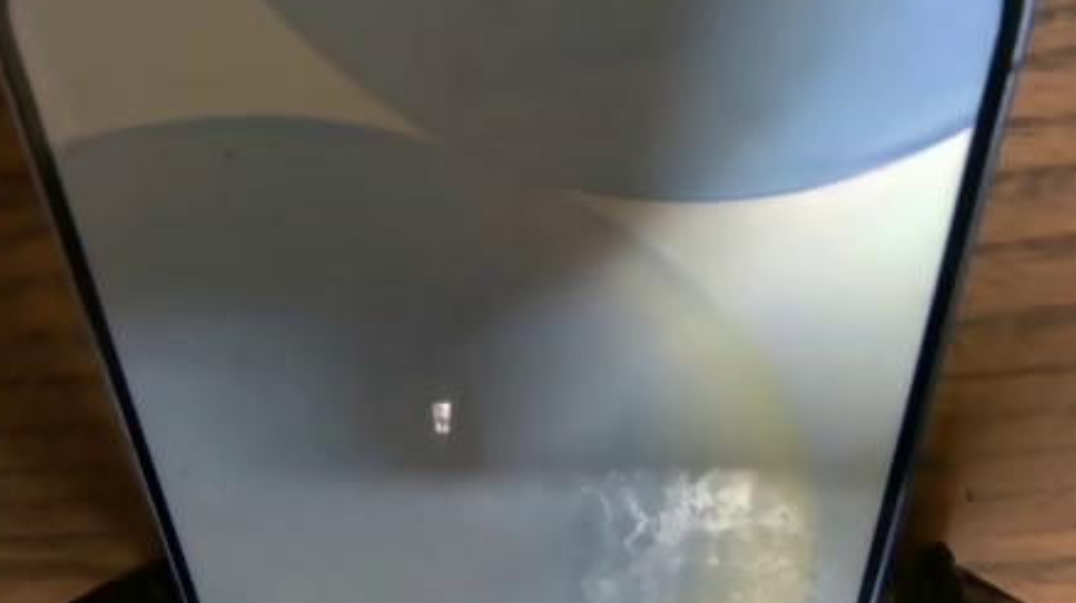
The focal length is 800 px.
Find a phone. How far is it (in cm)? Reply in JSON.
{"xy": [515, 153], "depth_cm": 6.4}
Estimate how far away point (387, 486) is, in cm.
8.0
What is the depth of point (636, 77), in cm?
6.1
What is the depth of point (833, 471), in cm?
8.0
